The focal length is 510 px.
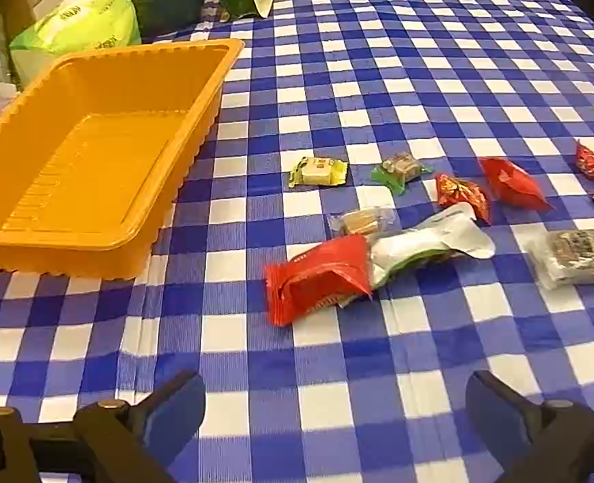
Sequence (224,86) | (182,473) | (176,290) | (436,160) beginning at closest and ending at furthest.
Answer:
1. (182,473)
2. (176,290)
3. (436,160)
4. (224,86)

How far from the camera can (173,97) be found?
0.479m

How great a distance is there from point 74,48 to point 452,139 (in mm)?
411

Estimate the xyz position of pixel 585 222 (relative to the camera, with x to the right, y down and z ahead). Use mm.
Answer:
(224, -16, 351)

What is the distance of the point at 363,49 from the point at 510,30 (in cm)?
21.9

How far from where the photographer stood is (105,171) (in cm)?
43.0

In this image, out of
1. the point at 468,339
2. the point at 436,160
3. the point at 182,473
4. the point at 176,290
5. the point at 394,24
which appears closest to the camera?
the point at 182,473

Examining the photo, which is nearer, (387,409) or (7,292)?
(387,409)

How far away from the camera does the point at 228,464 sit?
248 millimetres

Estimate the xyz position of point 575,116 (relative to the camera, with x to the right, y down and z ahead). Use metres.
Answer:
(0.281, -0.130, 0.452)

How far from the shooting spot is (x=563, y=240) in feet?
1.024

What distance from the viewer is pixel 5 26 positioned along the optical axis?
1104mm

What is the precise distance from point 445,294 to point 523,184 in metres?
0.107

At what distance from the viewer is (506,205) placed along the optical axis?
14.47 inches

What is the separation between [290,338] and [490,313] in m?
0.125

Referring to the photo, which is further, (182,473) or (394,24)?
(394,24)

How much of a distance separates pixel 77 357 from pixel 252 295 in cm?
12.1

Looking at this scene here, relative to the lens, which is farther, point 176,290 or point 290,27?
point 290,27

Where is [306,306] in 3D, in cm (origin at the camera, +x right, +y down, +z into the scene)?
(0.5, 3.9, 30.5)

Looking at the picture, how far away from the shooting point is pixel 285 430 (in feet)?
0.854

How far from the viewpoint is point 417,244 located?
12.46 inches

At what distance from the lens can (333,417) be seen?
0.264m

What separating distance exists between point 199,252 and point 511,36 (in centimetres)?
50.1
